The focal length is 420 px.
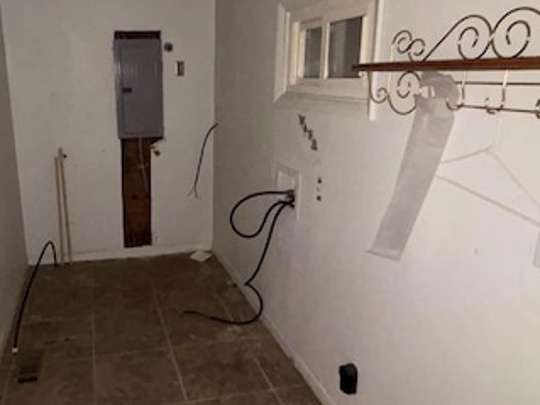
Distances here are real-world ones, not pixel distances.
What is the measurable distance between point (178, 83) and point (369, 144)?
2082mm

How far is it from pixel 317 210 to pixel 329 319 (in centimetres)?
51

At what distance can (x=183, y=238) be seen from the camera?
3750 mm

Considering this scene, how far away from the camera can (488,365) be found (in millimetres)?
1379

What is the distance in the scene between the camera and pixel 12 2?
266 cm

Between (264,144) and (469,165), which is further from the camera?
(264,144)

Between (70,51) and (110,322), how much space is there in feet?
6.70

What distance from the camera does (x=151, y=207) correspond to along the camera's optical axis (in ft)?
11.6

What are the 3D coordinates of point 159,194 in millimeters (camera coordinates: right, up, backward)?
(-986, 78, -3542)

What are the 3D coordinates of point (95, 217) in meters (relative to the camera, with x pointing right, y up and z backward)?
(-1.52, -0.13, -3.38)

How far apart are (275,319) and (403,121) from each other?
155 centimetres

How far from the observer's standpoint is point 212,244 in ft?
12.5

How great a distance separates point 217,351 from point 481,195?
173 centimetres

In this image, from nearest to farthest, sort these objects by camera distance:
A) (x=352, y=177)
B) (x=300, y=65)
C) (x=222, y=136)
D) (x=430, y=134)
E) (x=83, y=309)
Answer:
(x=430, y=134) → (x=352, y=177) → (x=300, y=65) → (x=83, y=309) → (x=222, y=136)

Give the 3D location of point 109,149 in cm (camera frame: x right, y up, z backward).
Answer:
(-136, 44, -327)

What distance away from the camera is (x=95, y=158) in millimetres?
3246

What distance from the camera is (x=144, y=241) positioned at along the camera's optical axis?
362 cm

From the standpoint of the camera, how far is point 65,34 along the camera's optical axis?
2.87 m

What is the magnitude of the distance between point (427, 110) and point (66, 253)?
9.89 feet

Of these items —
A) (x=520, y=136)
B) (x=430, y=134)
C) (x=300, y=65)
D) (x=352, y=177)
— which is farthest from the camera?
(x=300, y=65)

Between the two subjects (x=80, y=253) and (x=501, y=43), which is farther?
(x=80, y=253)

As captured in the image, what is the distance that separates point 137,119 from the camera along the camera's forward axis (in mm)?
3219

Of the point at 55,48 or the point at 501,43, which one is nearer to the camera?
the point at 501,43
